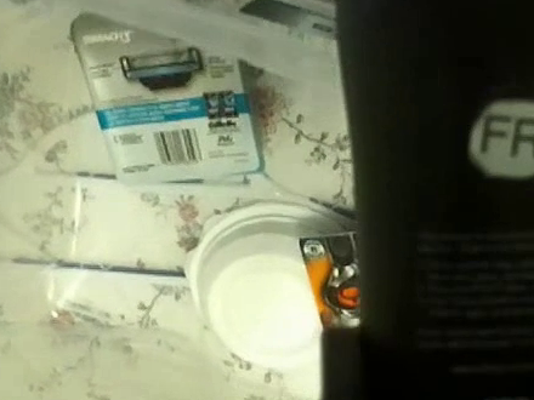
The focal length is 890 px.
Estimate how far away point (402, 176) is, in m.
0.137
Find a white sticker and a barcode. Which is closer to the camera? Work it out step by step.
White sticker: at (512, 138), depth ≈ 13.2 cm
Barcode: at (172, 141), depth ≈ 57.8 cm
Depths: 13.2 < 57.8
Closer: white sticker
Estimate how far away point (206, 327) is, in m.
0.665
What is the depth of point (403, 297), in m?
0.143
